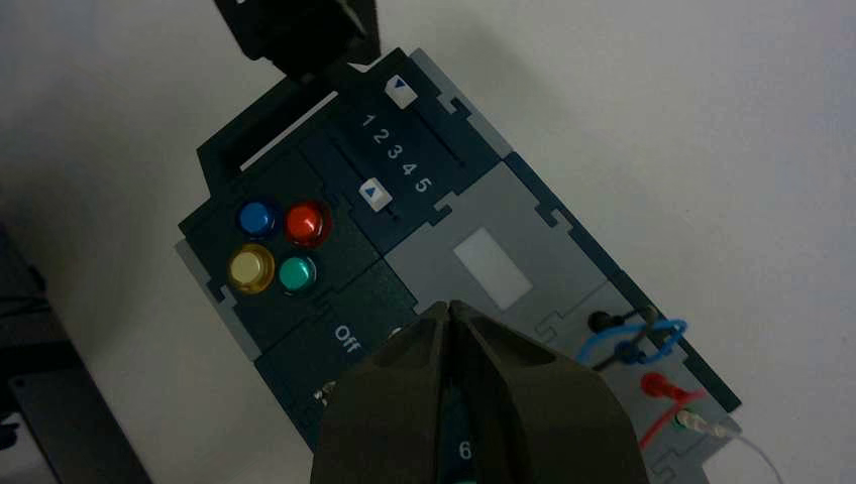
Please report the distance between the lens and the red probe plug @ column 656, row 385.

24.3cm

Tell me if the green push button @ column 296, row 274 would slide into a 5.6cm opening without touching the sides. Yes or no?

yes

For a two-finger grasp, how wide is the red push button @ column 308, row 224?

2.8cm

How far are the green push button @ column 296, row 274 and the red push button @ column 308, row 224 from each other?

3.3cm

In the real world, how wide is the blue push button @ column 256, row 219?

2.5cm

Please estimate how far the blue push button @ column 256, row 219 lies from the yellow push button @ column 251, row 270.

3.4cm

